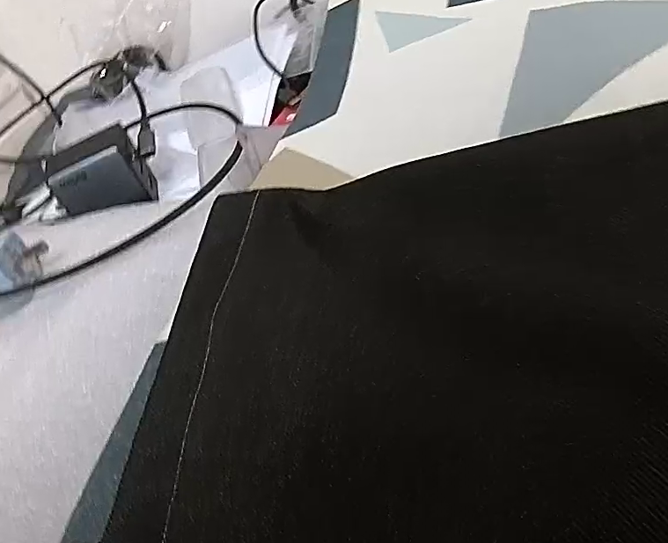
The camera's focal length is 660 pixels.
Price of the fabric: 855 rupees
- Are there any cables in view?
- Yes, on the left.
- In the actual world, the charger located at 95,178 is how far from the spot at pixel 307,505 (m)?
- Around 0.289 metres.
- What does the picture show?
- A black piece of fabric with a pale line of stitching lies on a geometric-patterned surface, with cables and a dark electronic block on the left.
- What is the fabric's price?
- The fabric costs 855 rupees.
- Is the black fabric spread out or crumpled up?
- Spread out, mostly flat.
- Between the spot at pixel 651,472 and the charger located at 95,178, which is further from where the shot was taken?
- The charger located at 95,178.
